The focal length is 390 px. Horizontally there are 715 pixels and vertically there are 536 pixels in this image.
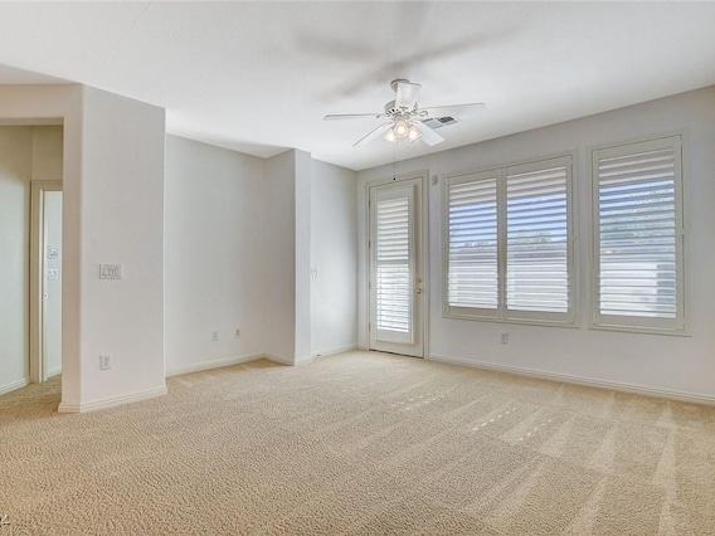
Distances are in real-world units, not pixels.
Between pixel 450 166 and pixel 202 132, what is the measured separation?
3.06 m

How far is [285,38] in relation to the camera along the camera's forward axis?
8.42 feet

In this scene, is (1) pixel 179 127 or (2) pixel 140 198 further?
(1) pixel 179 127

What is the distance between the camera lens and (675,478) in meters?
2.26

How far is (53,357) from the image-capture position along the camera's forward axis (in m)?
4.29

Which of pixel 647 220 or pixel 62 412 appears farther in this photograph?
pixel 647 220

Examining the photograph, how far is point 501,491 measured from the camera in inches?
82.7

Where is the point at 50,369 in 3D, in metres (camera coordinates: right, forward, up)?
(-3.45, 4.23, -1.14)

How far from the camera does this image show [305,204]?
506cm

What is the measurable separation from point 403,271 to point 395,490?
12.0ft

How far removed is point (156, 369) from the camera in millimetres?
3577

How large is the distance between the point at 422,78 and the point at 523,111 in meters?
1.33

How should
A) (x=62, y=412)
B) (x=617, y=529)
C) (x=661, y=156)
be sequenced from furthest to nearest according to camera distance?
(x=661, y=156), (x=62, y=412), (x=617, y=529)

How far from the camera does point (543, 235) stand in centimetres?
435

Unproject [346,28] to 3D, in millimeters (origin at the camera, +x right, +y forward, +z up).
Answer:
(-72, 2484, 1532)

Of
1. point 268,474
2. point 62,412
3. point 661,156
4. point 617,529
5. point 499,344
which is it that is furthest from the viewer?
point 499,344

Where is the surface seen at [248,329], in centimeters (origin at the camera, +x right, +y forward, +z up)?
(-145, 512, -81)

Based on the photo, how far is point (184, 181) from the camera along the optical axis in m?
4.47

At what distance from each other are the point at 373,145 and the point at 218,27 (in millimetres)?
2670

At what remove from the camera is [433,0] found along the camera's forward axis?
2246 millimetres

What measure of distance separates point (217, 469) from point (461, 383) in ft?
8.79

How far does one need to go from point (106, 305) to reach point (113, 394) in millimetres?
779
